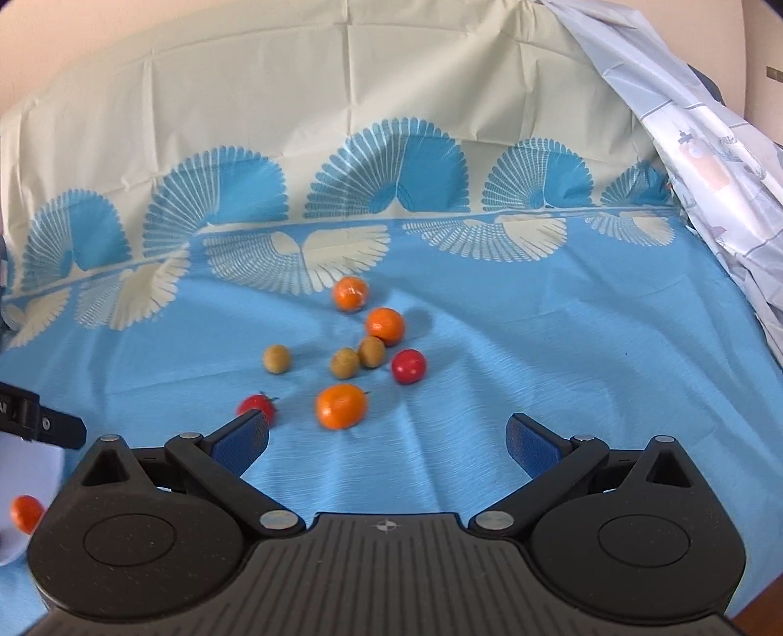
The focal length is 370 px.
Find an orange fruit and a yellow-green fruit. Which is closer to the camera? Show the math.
Orange fruit: at (341, 405), depth ≈ 26.6 cm
Yellow-green fruit: at (275, 356), depth ≈ 31.9 cm
Compare the depths: 26.6 < 31.9
Closer: orange fruit
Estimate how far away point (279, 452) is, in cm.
25.7
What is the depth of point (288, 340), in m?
0.356
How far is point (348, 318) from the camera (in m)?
0.375
